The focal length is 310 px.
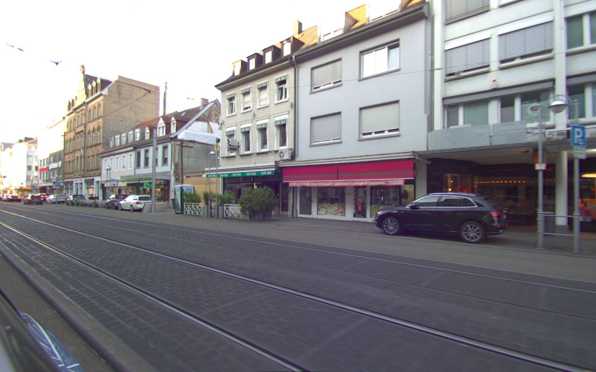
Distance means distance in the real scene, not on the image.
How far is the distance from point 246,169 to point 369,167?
31.2 feet

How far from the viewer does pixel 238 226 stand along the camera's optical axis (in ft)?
52.0

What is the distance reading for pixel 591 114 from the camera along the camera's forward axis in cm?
1179

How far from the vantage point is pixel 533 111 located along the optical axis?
1304cm

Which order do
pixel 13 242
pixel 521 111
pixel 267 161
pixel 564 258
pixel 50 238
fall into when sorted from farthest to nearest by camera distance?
1. pixel 267 161
2. pixel 521 111
3. pixel 50 238
4. pixel 13 242
5. pixel 564 258

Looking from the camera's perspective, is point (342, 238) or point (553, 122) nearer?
point (342, 238)

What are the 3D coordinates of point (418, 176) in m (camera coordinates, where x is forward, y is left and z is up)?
(15.45, -6.23, 0.41)

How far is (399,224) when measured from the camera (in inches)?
470

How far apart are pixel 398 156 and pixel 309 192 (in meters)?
6.95

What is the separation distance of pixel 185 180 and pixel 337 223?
18.8 m

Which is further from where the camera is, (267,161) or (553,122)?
(267,161)

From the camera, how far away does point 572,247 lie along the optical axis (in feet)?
31.6

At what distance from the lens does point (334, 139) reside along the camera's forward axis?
62.5 ft

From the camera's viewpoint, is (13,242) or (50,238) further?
(50,238)

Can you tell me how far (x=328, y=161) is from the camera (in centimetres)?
1716

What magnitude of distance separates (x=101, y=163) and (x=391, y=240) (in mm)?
48190

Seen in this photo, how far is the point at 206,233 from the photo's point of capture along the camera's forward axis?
11.5 metres

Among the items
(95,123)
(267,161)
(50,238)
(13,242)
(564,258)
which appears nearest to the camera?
(564,258)

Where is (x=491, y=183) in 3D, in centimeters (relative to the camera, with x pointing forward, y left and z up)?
(2332, -1494, 12)

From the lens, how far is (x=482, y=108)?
1430 cm

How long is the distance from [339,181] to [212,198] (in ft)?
29.9

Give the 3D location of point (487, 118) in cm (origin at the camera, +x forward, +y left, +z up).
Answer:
(1410, -885, 296)

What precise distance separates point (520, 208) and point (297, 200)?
1243 cm
